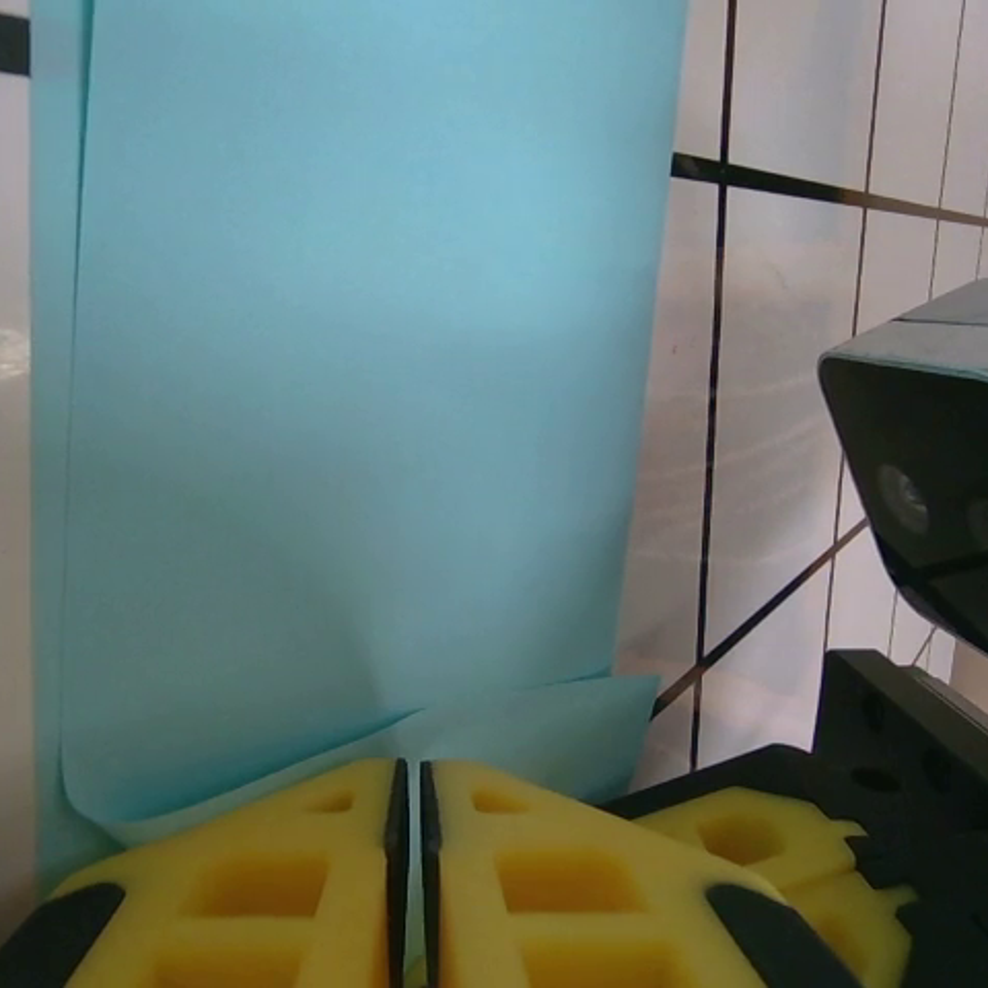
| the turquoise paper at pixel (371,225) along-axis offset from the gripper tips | 21 mm. |
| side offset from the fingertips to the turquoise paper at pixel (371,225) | Left: 5 mm. |
